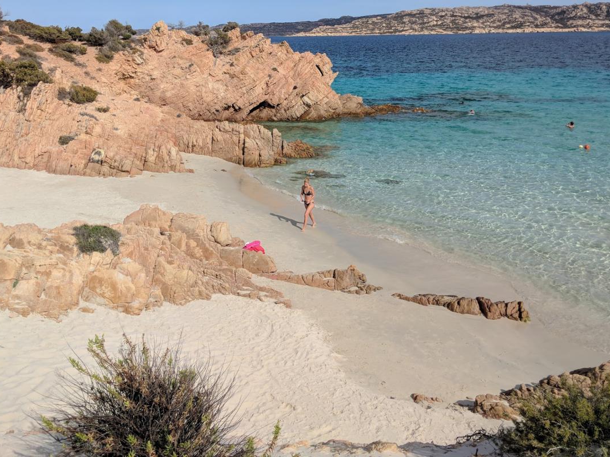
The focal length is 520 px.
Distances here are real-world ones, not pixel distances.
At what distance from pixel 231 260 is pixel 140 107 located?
16.2 meters

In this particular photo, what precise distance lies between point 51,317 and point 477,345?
25.3 ft

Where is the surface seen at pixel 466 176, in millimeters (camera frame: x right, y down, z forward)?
(6479, -2072, 20631)

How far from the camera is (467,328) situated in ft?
34.0

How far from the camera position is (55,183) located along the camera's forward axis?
710 inches

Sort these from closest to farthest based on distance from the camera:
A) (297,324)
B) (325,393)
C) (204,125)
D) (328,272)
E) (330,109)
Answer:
(325,393) → (297,324) → (328,272) → (204,125) → (330,109)

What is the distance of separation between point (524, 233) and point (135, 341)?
1113cm

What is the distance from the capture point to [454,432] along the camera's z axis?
7020mm

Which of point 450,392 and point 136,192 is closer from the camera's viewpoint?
point 450,392

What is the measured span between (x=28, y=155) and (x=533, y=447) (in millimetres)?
19573

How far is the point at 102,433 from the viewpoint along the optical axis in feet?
16.7

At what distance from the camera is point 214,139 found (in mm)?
24435

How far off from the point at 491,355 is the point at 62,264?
8121 millimetres

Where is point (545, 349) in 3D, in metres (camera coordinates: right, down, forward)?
(4.62, 2.33, 9.81)

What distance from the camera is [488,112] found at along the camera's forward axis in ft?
116

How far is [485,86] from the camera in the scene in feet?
160

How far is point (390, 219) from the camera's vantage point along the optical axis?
1660 cm

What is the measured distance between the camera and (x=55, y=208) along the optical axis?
15.1 meters

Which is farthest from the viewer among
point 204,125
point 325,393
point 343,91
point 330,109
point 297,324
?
point 343,91

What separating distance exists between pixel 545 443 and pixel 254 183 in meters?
17.1

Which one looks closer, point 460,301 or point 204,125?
point 460,301

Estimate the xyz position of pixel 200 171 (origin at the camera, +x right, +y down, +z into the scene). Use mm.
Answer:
(-4269, -2364, 21702)
